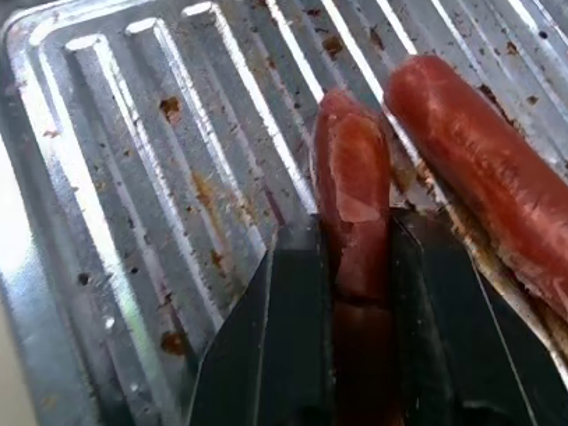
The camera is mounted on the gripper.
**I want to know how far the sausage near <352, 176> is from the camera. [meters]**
roughly 0.091 m

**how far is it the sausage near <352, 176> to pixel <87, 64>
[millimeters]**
roughly 61 mm

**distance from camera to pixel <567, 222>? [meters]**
roughly 0.096 m

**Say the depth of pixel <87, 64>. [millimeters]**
roughly 114 mm

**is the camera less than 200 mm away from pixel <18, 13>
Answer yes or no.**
yes

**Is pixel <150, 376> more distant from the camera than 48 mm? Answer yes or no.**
yes

